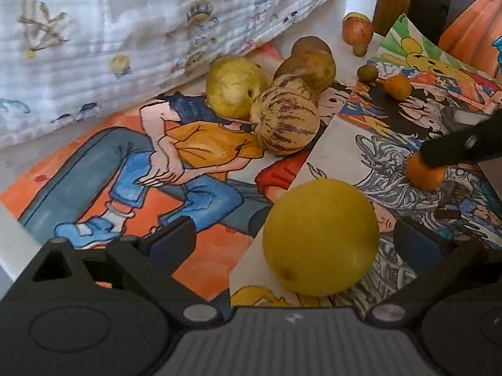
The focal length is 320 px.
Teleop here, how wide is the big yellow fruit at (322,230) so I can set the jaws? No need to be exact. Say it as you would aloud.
Six centimetres
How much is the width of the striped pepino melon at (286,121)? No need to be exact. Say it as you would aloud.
Five centimetres
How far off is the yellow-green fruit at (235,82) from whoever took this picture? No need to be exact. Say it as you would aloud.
Twenty-six centimetres
